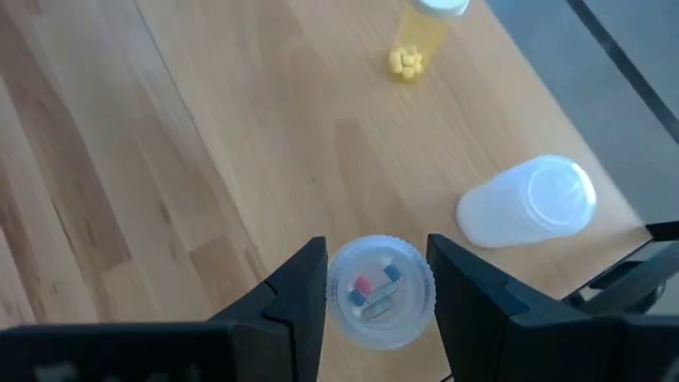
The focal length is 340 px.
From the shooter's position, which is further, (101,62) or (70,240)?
(101,62)

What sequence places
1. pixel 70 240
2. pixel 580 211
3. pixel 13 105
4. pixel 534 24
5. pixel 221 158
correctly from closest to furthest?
pixel 580 211, pixel 221 158, pixel 70 240, pixel 13 105, pixel 534 24

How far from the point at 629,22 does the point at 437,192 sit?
1904 millimetres

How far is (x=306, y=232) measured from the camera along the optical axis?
0.18 m

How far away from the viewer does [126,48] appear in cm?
35.4

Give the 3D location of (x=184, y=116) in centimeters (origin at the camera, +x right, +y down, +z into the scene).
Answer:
(-16.3, -7.5, 34.4)

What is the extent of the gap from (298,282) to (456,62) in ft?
0.61

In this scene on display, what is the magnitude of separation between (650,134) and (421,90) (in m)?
1.67

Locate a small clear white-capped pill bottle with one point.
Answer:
(381, 289)

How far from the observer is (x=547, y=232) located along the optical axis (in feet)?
0.43

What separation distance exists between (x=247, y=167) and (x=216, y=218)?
161 mm

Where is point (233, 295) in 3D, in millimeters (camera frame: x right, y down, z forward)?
(-102, 95, 310)

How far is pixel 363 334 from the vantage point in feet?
0.30

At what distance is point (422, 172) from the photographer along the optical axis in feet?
0.63

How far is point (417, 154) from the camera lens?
0.19m

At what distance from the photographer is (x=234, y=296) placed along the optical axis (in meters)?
0.31

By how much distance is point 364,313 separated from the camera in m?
0.09

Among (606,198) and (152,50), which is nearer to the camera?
(606,198)
